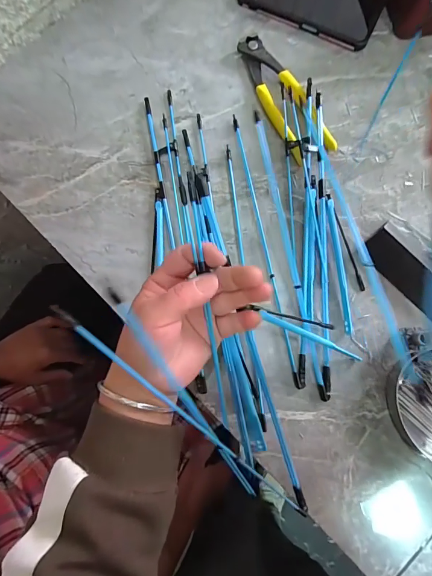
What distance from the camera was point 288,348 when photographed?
36.7cm

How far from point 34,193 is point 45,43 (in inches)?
7.53

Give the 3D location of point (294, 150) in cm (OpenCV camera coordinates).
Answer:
(8.7, -15.2, 39.2)

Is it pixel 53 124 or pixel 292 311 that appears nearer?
pixel 292 311

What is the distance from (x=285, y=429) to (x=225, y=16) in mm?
483

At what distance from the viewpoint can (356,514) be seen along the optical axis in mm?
352

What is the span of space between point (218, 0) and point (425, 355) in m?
0.47

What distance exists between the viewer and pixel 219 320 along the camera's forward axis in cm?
27.9

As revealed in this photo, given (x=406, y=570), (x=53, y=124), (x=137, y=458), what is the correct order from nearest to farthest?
(x=137, y=458) < (x=406, y=570) < (x=53, y=124)

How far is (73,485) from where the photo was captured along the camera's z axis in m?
0.24

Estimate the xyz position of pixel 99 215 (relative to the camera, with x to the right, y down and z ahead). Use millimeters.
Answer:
(-130, -80, 392)

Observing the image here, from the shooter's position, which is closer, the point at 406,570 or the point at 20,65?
the point at 406,570

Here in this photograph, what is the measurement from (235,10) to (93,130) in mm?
228

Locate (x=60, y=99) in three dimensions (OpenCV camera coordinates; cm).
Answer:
(-18.1, -22.0, 41.2)

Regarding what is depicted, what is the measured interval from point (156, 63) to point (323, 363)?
39.3cm

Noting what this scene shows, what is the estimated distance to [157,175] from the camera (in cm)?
39.5

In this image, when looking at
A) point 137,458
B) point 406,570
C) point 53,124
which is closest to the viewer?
point 137,458

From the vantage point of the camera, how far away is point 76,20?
432 millimetres

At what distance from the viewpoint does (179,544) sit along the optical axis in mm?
494

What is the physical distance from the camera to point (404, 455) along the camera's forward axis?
0.36 m

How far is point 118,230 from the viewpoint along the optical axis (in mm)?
390

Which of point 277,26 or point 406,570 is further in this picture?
point 277,26

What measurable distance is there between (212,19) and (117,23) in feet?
0.38
